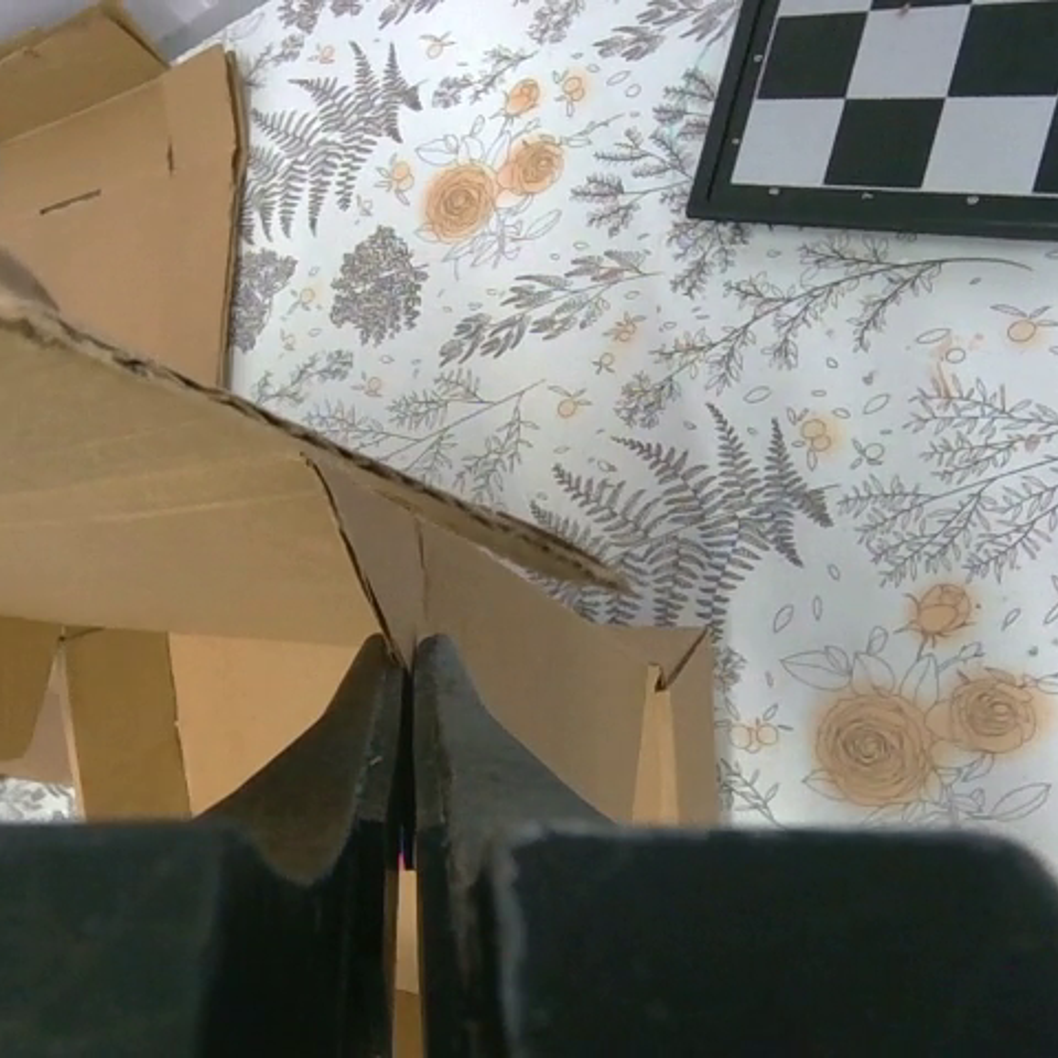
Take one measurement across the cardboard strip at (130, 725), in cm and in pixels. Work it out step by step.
Actual span ≈ 4.4 cm
Opposite edges: (68, 733), (178, 719)
Apparent span = √((178 − 68)² + (733 − 719)²) = 111 px
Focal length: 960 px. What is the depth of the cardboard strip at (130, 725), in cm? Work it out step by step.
Distance = focal length × actual span / apparent span = 960 × 4.4 / 111 = 38.1 cm
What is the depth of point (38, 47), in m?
0.570
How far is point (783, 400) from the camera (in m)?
0.385
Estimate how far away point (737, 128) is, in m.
0.388
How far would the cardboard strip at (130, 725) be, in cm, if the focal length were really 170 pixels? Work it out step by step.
Distance = focal length × actual span / apparent span = 170 × 4.4 / 111 = 6.7 cm
